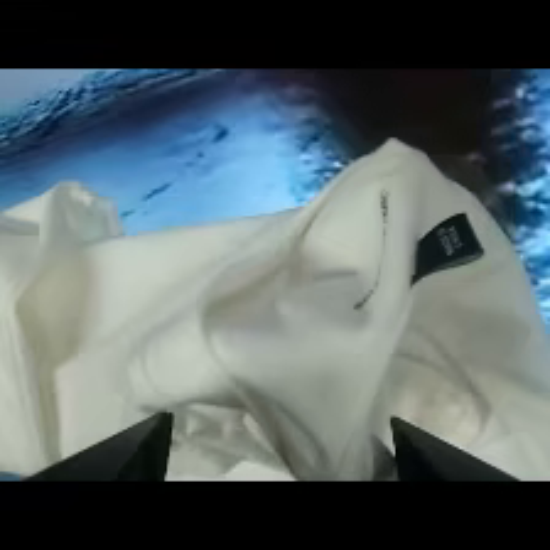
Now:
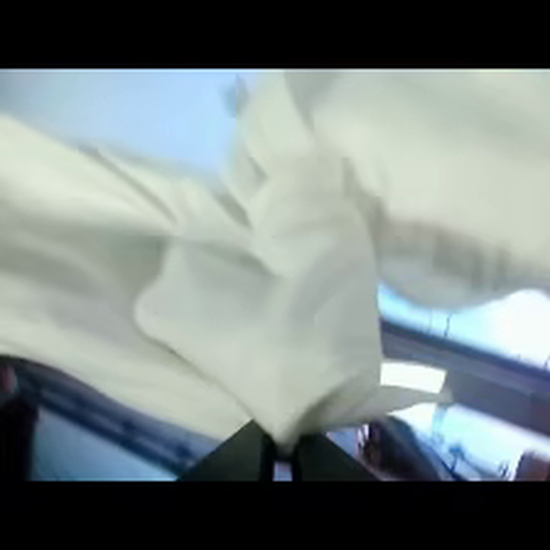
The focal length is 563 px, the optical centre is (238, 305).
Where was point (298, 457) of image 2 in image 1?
on the gripper
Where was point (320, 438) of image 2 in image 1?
on the gripper
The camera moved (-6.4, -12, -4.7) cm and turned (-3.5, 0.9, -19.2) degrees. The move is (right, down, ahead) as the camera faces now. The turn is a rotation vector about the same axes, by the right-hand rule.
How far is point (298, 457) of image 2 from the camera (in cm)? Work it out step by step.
Match in image 1: it moves with the camera, so can't triangulate
Estimated depth ~ 13.3 cm
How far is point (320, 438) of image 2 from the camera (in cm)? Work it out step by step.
Match in image 1: it moves with the camera, so can't triangulate
Estimated depth ~ 14.0 cm
